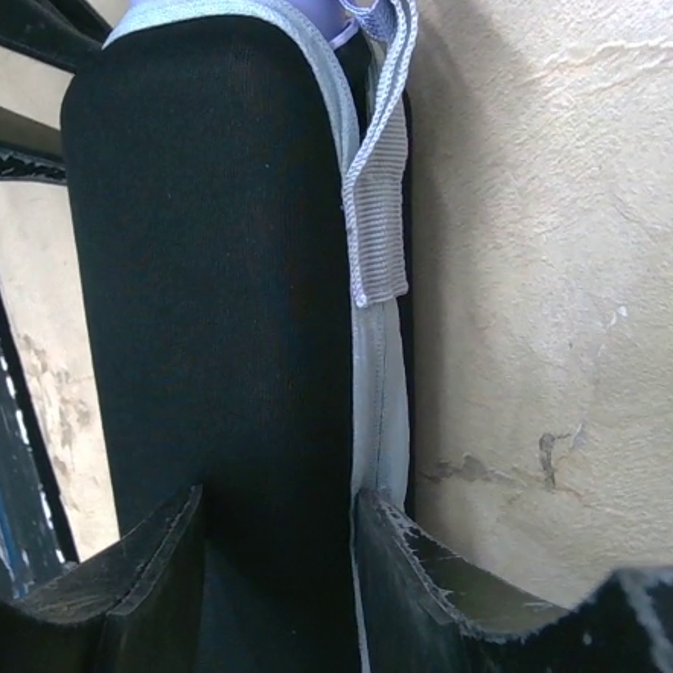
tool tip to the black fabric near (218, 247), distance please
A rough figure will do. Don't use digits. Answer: five centimetres
